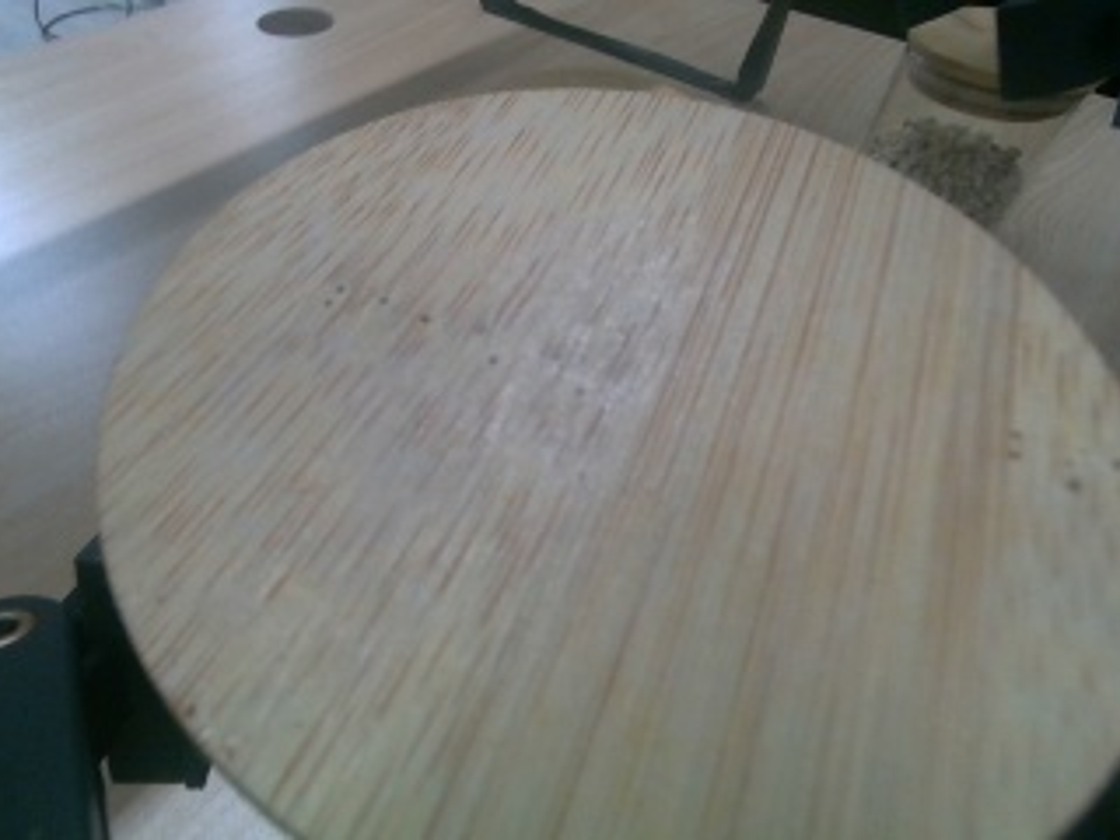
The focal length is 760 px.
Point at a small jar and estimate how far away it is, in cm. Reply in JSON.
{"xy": [960, 138], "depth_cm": 28.3}
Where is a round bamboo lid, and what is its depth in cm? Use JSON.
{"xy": [635, 533], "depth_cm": 4.0}
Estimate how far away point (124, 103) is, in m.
0.404
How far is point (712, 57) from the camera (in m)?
0.461
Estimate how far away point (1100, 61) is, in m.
0.173
